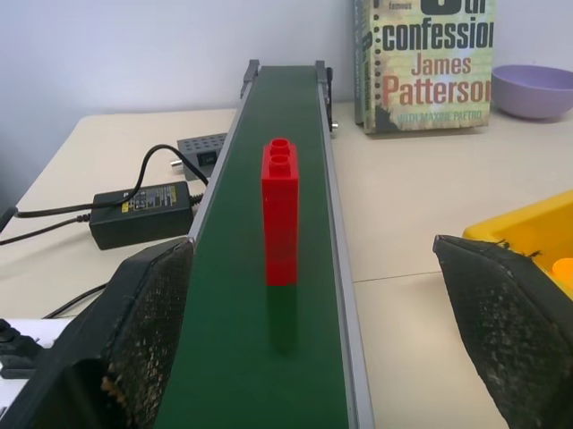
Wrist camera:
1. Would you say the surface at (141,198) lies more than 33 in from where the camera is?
no
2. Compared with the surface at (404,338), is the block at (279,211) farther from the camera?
no
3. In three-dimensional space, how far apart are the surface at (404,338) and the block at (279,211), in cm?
about 14.5 cm
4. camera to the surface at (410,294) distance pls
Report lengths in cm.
about 27.3 cm
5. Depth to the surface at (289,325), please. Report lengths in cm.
about 16.8 cm
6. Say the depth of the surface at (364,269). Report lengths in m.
about 0.297 m
